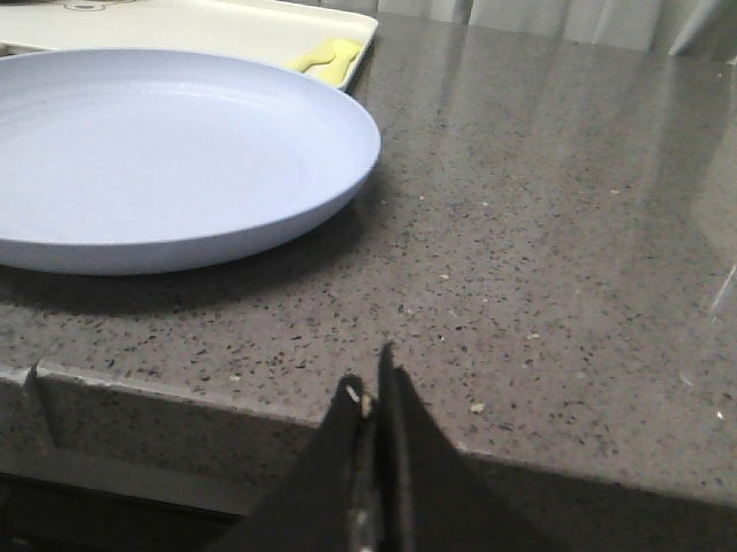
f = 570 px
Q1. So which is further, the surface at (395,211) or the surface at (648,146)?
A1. I'd go with the surface at (648,146).

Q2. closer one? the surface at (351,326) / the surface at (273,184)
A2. The surface at (351,326).

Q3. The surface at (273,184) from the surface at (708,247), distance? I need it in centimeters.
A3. The distance is about 22.4 centimeters.

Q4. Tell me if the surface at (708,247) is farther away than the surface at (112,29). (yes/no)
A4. no

